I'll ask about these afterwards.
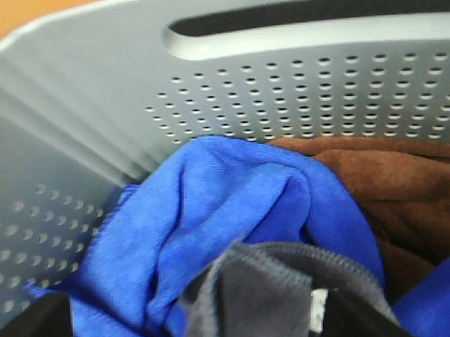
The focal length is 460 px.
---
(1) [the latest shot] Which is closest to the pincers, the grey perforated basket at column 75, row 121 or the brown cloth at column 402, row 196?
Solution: The grey perforated basket
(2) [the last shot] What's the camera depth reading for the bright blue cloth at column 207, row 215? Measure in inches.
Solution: About 8.9 inches
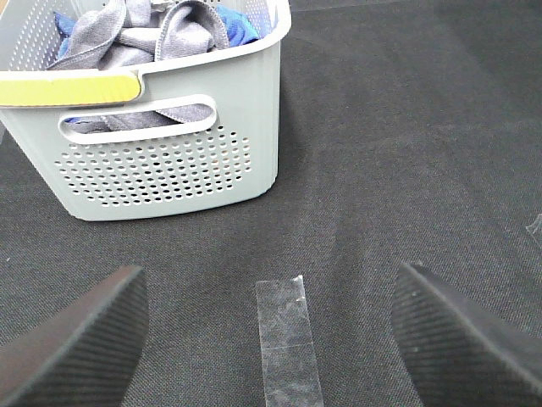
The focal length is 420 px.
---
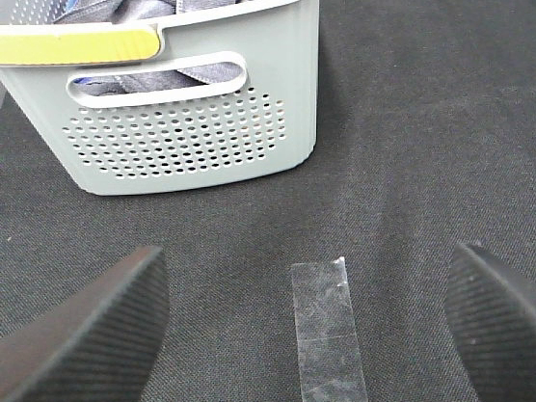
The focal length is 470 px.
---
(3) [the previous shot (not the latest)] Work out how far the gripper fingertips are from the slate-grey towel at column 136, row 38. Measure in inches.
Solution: About 16.0 inches
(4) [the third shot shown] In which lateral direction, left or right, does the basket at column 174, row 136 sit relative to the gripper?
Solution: Left
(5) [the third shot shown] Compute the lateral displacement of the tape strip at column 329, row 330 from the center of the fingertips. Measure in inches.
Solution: Right by 0.8 inches
